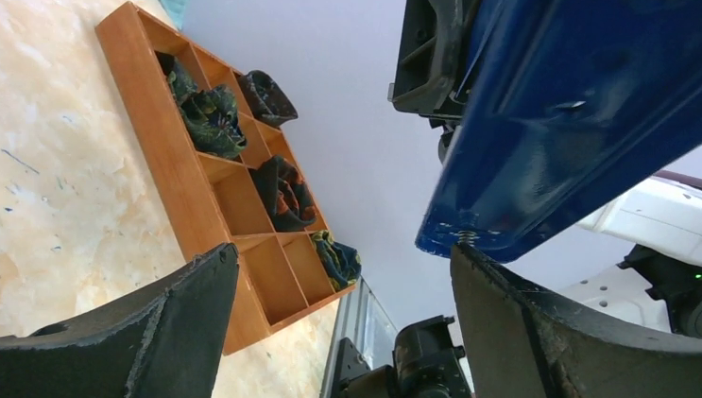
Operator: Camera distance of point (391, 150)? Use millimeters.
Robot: 699
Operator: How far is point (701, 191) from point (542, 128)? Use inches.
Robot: 15
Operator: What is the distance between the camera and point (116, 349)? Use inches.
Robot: 3
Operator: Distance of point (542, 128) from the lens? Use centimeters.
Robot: 8
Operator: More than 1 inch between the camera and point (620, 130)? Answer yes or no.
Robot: yes
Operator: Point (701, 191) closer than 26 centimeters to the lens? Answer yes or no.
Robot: no
